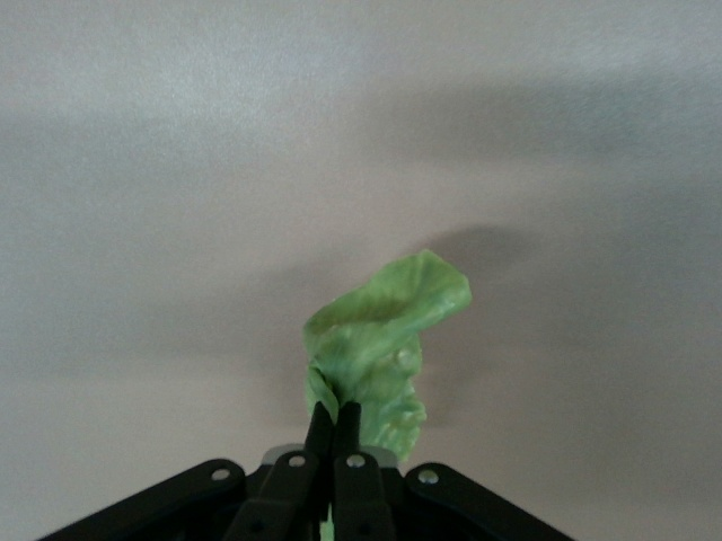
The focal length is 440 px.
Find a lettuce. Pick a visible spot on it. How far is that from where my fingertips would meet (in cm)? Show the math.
Where the fingertips would meet: at (337, 440), depth ≈ 16.4 cm
Lettuce: at (362, 344), depth ≈ 15.4 cm
Ahead = object depth - fingertip depth = 15.4 - 16.4 = -1.0 cm
Right of the fingertips ≈ 1.0 cm
Down from the fingertips ≈ -3.8 cm
Distance = sqrt(ahead^2 + right^2 + down^2) = sqrt((-1.0)^2 + 1.0^2 + (-3.8)^2) = 4.1 cm
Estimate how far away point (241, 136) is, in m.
0.21
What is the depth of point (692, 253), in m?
0.22
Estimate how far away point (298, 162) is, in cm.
21.3
